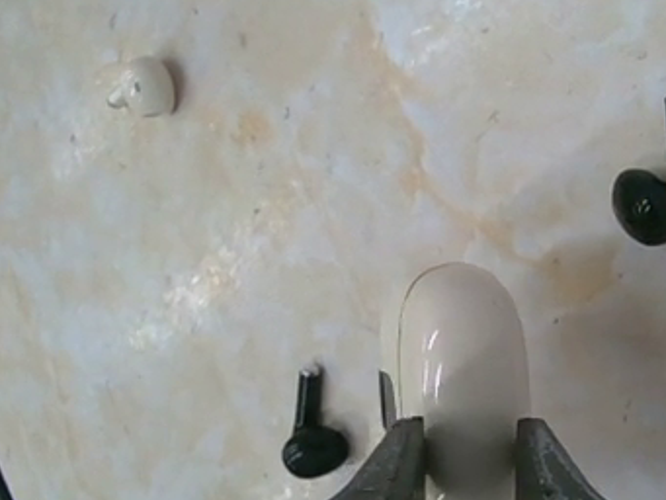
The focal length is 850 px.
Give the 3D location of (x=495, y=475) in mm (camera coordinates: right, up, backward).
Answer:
(30, -42, -151)

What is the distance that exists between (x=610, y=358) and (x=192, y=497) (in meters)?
0.165

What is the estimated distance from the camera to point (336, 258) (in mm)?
241

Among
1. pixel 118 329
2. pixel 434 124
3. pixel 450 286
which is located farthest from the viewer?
pixel 118 329

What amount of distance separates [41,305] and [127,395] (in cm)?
5.7

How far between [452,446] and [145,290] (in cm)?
17.3

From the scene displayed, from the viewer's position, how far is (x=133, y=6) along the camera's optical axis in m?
0.292

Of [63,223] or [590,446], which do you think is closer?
[590,446]

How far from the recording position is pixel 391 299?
229mm

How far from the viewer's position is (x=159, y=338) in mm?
299

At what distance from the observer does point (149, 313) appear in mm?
301

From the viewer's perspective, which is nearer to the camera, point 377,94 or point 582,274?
point 582,274

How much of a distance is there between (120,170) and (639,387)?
0.193 m

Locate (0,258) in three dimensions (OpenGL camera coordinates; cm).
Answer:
(-12.7, -0.5, -36.1)

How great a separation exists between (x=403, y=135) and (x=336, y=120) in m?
0.023

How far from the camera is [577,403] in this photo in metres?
0.193

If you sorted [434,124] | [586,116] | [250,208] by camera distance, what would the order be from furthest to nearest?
[250,208]
[434,124]
[586,116]

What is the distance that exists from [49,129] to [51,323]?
0.071 metres

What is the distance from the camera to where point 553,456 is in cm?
11.7

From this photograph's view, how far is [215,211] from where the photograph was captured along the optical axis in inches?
10.78

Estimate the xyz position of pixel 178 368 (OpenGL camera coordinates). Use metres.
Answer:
(-0.050, -0.040, -0.293)

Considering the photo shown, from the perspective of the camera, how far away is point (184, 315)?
0.288 meters

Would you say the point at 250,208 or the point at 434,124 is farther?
the point at 250,208
